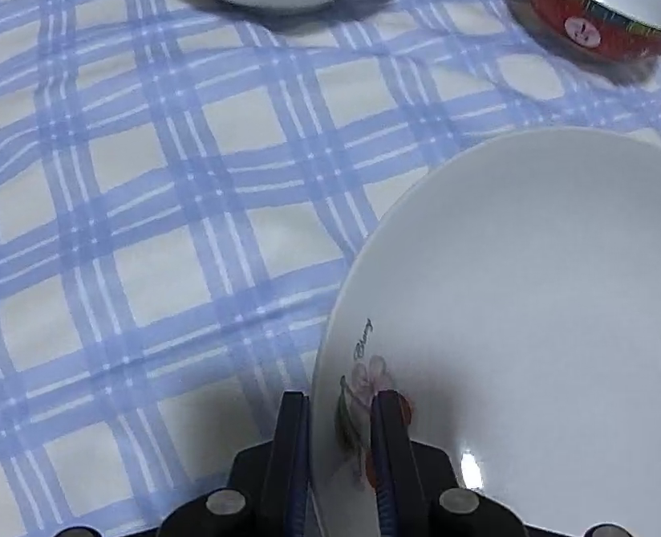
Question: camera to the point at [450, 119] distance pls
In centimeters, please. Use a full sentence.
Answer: The z-distance from the camera to the point at [450, 119] is 20.5 cm.

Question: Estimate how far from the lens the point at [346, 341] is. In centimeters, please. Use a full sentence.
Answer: Looking through the camera, the point at [346, 341] is about 12.3 cm away.

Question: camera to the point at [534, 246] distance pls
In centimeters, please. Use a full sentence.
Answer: The depth of the point at [534, 246] is 15.3 cm.

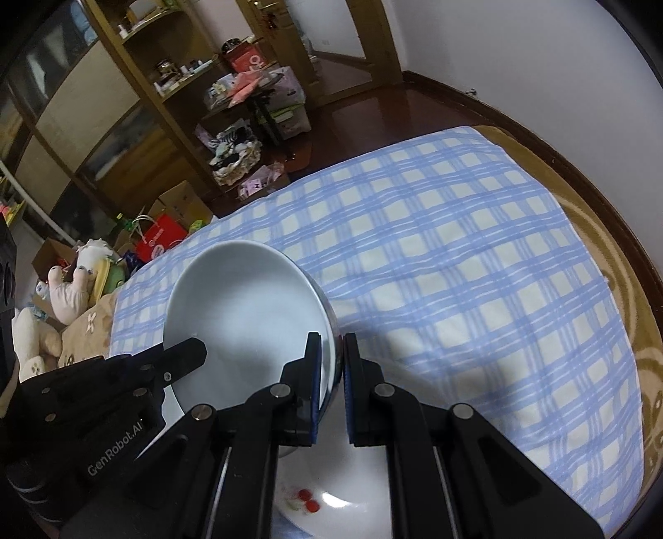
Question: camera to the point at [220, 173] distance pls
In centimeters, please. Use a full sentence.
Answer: The z-distance from the camera to the point at [220, 173] is 112.4 cm.

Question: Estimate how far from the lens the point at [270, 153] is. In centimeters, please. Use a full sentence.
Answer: Looking through the camera, the point at [270, 153] is about 132.6 cm away.

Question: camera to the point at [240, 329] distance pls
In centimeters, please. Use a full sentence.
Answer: The depth of the point at [240, 329] is 15.6 cm.

